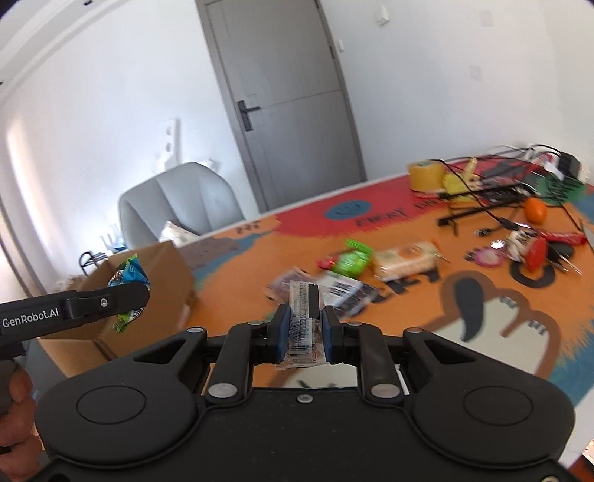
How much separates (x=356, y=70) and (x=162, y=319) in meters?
1.805

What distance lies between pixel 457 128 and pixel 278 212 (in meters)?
0.764

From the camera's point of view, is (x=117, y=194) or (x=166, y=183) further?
(x=117, y=194)

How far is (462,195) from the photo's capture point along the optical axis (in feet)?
1.483

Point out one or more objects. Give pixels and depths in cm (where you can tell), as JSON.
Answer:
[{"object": "clear barcoded snack wrapper", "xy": [304, 326]}, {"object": "green packet", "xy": [353, 260], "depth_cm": 34.1}, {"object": "biscuit pack", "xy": [407, 260], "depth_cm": 31.7}]

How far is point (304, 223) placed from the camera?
0.560 meters

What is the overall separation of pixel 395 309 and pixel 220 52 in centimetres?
206.6

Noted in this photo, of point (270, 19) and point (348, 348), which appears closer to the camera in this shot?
point (348, 348)

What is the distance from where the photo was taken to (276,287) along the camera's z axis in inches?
13.64

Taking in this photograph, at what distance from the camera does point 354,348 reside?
0.091m

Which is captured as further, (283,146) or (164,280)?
(283,146)

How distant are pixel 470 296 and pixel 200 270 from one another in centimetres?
44.3

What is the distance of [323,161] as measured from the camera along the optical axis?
6.799 ft

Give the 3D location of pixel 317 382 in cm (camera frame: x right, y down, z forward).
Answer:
(1.1, 12.6, 23.2)

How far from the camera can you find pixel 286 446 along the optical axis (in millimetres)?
41

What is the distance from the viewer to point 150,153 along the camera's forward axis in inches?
70.08

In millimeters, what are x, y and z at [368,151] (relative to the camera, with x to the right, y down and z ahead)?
(463, -674, 1901)

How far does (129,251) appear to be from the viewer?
1.254 ft
